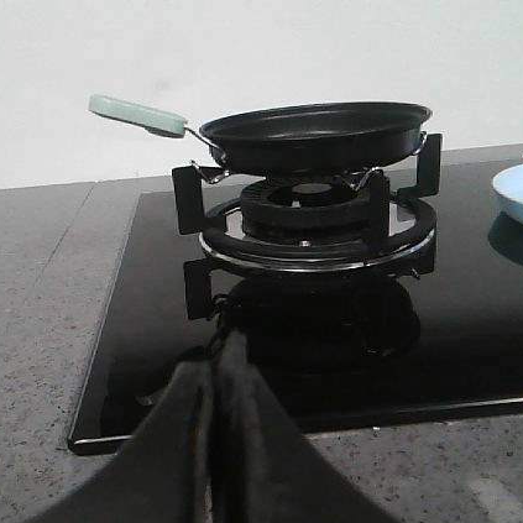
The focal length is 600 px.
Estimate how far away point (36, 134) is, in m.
0.704
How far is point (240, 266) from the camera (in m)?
0.413
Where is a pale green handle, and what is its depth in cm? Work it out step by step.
Location: (161, 123)
Endpoints: (89, 103), (184, 129)
Apparent size = √((184 - 89)² + (129 - 103)²) = 98 px
Real size ≈ 6.4 cm
Distance = focal length × real size / apparent size = 600 × 6.4 / 98 = 39.2 cm
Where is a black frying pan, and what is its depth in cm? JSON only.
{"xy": [328, 151], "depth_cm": 37.1}
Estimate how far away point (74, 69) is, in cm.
68.0
